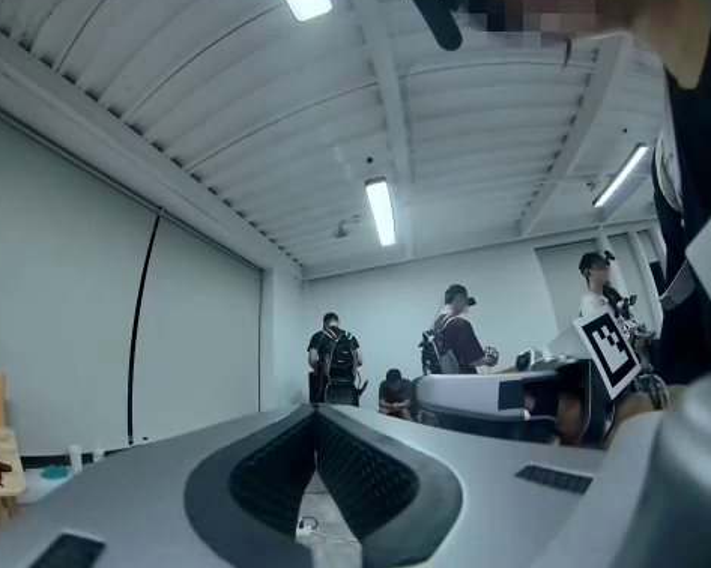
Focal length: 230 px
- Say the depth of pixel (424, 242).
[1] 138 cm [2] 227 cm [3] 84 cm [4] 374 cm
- 4
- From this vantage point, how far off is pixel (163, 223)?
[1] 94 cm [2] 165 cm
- 2
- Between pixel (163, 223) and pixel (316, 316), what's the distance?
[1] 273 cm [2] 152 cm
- 1
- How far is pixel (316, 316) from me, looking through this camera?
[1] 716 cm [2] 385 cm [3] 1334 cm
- 2
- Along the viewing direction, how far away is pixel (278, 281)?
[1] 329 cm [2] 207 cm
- 1
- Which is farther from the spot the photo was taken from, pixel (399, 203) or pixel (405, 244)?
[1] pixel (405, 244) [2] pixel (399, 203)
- 1
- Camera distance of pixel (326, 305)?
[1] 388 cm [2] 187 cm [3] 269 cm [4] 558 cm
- 1
